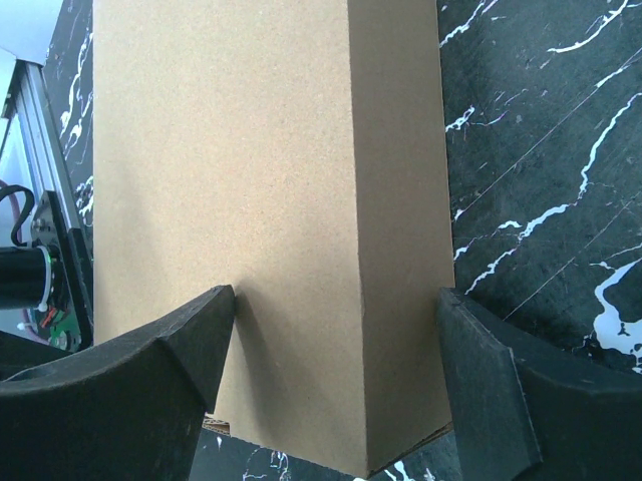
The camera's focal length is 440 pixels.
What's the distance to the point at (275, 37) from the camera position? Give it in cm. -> ~14.8 cm.
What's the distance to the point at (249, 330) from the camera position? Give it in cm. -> ~15.0 cm.
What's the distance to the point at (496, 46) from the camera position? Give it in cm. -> ~15.4 cm.
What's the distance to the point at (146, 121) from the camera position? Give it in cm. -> ~20.1 cm.
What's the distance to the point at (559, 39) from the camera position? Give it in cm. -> ~13.9 cm.
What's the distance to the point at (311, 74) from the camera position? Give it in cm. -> ~13.6 cm.
